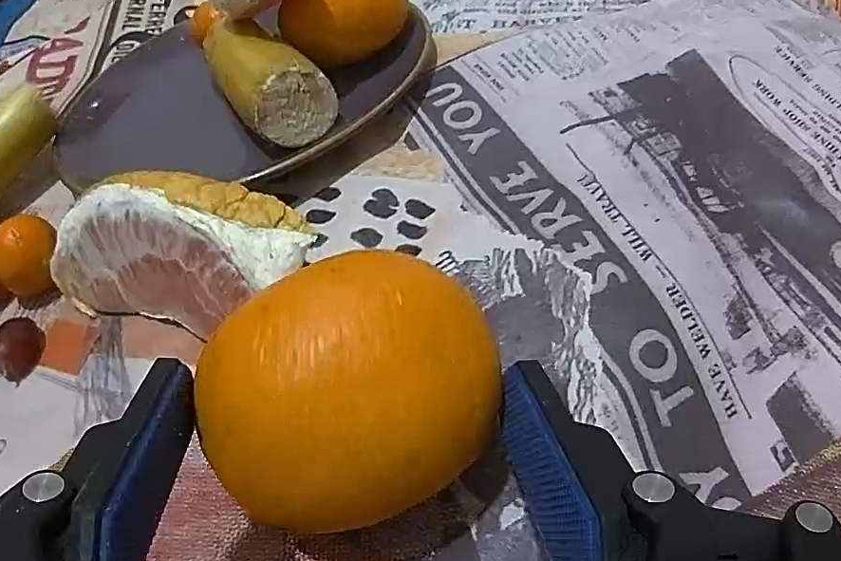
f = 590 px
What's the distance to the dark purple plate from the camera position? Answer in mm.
Looks like 294 mm.
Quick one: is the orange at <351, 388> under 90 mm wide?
Yes
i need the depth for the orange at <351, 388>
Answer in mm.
Somewhere near 95 mm.
